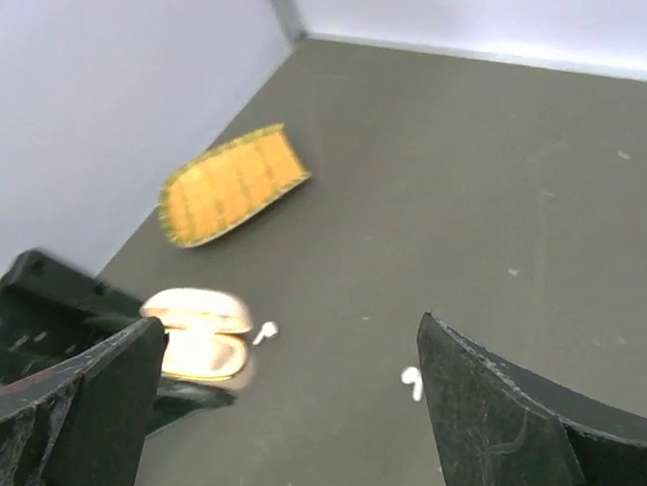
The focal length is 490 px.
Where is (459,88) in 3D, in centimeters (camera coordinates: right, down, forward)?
(18.8, -21.4, 68.6)

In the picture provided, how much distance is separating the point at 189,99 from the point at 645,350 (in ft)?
2.306

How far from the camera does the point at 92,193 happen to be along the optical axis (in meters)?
0.710

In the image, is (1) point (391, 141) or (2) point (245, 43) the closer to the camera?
(1) point (391, 141)

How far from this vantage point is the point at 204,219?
689mm

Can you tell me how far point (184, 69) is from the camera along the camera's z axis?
772 mm

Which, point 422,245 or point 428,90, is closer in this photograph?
point 422,245

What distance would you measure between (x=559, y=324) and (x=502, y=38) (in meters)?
0.431

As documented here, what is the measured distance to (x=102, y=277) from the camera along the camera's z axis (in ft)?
2.310

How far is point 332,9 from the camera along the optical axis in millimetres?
838

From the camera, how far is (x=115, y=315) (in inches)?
9.73

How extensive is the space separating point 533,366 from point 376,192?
28.3 cm

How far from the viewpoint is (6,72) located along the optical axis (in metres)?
0.578

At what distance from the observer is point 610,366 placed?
1.403 feet

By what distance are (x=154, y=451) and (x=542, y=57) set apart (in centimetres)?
69.6

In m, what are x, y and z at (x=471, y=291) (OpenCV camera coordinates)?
(0.154, 0.050, 0.509)

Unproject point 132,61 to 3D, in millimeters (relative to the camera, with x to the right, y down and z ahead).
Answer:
(-277, -265, 700)

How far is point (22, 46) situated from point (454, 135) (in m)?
0.551

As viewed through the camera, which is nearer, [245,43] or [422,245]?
[422,245]

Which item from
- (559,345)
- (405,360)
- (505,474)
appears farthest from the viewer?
(405,360)

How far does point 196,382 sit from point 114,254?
24.03 inches

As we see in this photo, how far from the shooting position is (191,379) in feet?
0.747

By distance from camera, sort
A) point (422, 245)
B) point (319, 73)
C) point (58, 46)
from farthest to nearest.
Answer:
point (319, 73), point (58, 46), point (422, 245)
